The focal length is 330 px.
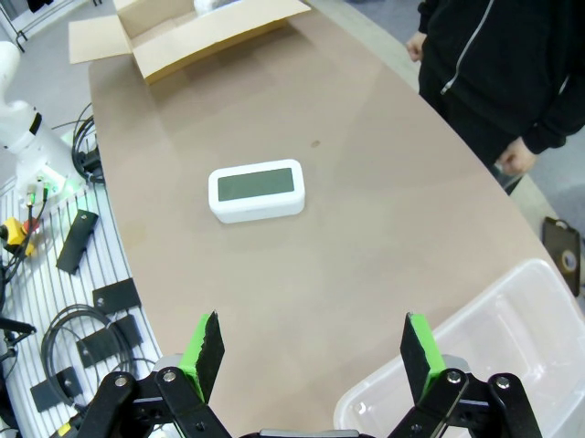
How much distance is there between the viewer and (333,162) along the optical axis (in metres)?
0.465

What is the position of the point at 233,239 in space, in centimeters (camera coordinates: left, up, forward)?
(6.8, -1.3, 43.9)

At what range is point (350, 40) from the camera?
57.5 cm

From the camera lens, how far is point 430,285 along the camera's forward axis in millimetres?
377

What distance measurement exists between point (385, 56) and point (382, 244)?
170.7 centimetres

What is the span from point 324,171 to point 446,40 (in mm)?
355

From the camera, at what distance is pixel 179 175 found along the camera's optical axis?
0.494 metres

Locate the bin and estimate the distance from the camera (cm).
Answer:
(494, 357), 33.1 cm

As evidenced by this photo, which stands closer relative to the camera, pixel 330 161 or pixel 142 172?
pixel 330 161

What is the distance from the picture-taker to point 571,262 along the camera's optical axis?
0.967 metres

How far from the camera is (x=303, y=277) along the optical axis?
0.405 meters

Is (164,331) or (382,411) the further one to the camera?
(164,331)

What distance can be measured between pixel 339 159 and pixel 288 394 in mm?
322

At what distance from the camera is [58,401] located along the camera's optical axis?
0.476m

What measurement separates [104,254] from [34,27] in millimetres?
3722

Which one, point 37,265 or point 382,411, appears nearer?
point 382,411

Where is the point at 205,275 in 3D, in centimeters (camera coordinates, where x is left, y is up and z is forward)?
(10.4, -5.9, 42.4)

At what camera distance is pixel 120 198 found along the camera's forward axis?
0.495 metres
